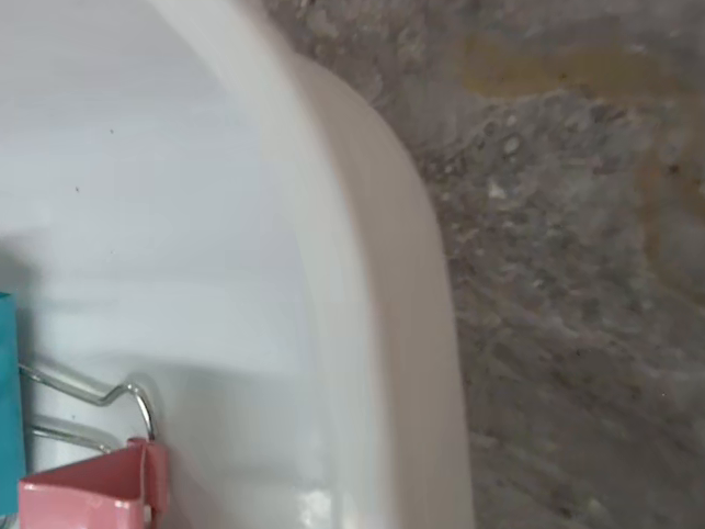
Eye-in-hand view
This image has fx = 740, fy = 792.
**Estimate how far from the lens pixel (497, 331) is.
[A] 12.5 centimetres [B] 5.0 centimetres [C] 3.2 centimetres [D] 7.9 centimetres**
A

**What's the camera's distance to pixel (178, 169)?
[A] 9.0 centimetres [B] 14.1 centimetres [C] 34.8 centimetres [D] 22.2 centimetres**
B

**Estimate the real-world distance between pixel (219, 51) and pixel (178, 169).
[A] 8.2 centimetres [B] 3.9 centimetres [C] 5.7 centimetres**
A

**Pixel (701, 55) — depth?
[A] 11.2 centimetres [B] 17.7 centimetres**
A

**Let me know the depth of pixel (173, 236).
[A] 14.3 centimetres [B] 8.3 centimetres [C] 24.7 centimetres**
A

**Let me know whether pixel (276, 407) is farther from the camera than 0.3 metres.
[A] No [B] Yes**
A

